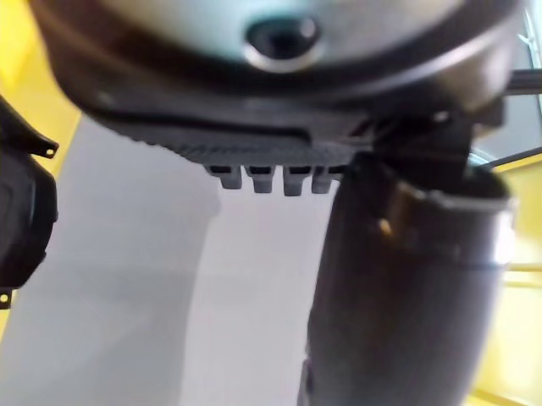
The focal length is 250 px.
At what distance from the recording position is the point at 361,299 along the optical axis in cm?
5.3

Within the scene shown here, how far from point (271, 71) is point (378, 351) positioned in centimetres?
6.0

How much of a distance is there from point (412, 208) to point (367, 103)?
23 millimetres

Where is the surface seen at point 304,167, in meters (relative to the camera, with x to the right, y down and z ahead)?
(0.007, -0.017, 0.084)

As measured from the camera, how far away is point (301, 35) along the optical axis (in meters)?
0.047

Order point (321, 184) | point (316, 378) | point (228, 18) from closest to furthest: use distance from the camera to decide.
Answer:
1. point (228, 18)
2. point (316, 378)
3. point (321, 184)

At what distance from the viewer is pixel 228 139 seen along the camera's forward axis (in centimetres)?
6.3

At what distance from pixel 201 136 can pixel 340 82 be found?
3.5 cm

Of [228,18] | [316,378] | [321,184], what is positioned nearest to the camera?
[228,18]

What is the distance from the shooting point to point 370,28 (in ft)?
0.147

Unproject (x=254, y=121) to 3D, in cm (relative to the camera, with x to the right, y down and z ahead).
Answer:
(-0.6, -2.1, 5.5)

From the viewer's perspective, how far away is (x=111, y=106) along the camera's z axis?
5.5 centimetres

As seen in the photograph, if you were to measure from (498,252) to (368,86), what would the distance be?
0.037 metres

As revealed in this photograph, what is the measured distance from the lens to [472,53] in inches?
1.88

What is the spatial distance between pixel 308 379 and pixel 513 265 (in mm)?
490

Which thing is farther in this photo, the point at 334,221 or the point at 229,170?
the point at 229,170

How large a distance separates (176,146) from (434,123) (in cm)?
6.2

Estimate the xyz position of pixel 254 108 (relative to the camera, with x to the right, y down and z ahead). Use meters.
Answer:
(-0.006, -0.023, 0.052)

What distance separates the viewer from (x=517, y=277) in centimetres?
39.3

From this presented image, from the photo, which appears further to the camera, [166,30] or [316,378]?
[316,378]

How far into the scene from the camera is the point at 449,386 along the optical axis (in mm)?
50

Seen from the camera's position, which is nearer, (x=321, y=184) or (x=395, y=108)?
(x=395, y=108)

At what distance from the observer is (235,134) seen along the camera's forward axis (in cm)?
6.1
